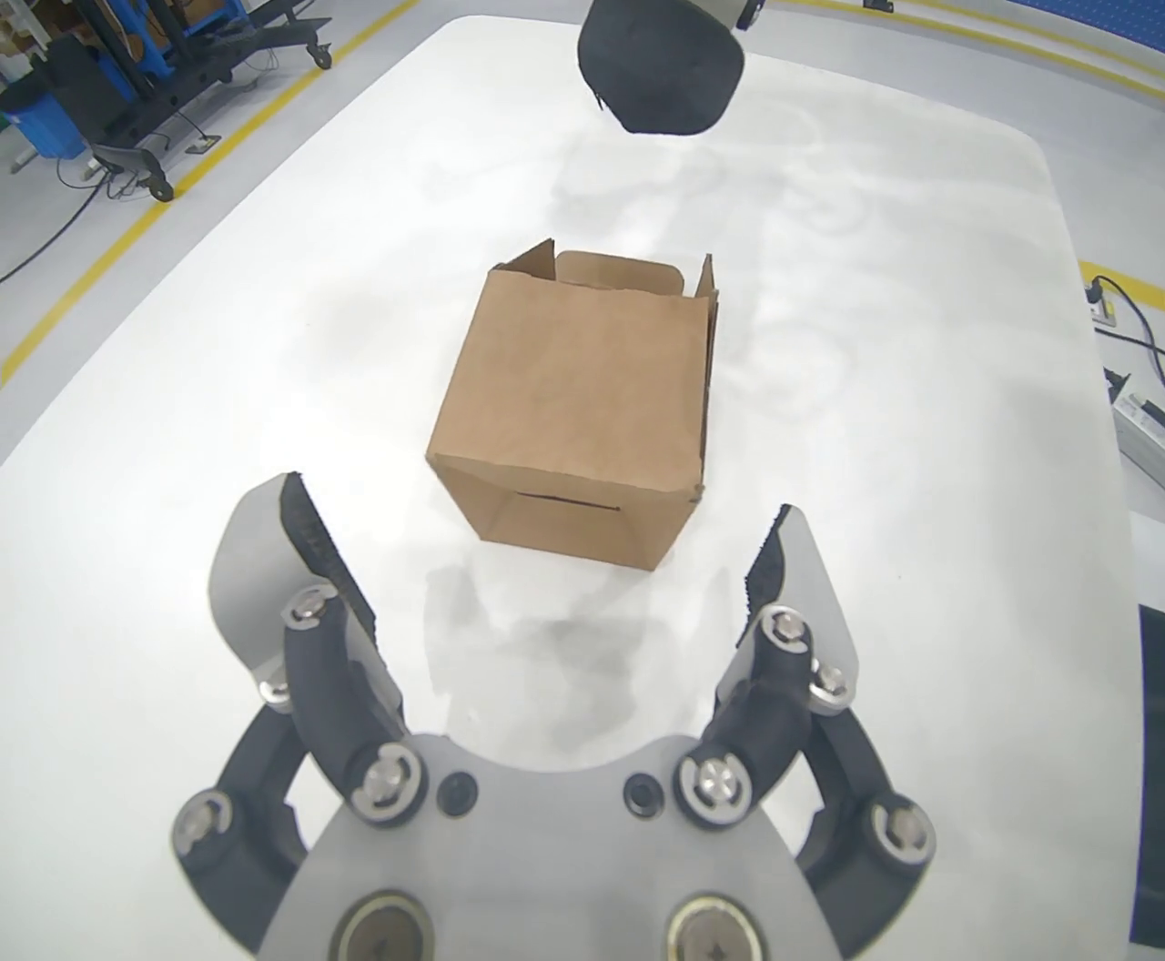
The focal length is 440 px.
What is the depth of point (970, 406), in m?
0.225
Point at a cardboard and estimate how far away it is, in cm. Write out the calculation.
Pixel: (572, 421)
Edge pixels: (448, 388), (705, 415)
Apparent span = √((705 - 448)² + (415 - 388)²) = 258 px
Actual span ≈ 8.0 cm
Depth = focal length · actual span / apparent span = 440 · 8.0 / 258 = 13.6 cm
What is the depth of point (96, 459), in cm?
22.5
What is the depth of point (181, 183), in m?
1.475
